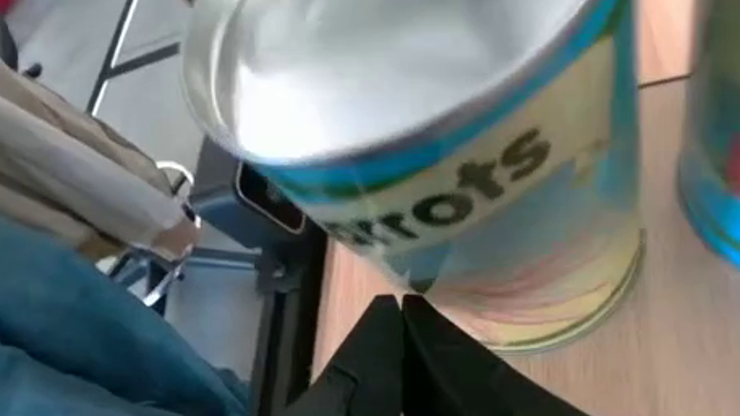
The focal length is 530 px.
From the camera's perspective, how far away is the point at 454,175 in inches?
2.90

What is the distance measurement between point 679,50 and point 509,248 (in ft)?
0.544

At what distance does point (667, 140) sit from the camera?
0.640 feet

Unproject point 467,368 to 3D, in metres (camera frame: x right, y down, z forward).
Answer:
(0.013, 0.022, 0.072)

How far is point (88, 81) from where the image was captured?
1.822 meters

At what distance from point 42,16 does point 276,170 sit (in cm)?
277.6

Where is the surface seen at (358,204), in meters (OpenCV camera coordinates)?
(-0.002, 0.000, 0.078)

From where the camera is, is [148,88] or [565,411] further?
[148,88]

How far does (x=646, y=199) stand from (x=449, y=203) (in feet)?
0.455

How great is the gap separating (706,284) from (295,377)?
15.1 cm

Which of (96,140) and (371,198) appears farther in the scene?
(96,140)

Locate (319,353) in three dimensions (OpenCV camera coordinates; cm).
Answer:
(-2.1, 6.0, 21.4)

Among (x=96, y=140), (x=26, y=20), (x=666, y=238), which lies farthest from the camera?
(x=26, y=20)

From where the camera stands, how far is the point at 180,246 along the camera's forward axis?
98.7 cm

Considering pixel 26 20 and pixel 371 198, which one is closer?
pixel 371 198

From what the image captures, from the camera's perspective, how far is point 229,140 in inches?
3.05

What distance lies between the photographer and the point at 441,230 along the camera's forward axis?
0.085 m

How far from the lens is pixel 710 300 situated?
0.530 feet

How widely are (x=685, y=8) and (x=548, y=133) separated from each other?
19.1 cm

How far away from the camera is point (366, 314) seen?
0.092 meters

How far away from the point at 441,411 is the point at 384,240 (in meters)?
0.029

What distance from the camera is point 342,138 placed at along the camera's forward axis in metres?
0.069

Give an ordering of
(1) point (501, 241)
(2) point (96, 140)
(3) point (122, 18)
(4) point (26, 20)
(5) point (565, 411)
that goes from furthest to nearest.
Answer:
1. (4) point (26, 20)
2. (3) point (122, 18)
3. (2) point (96, 140)
4. (1) point (501, 241)
5. (5) point (565, 411)
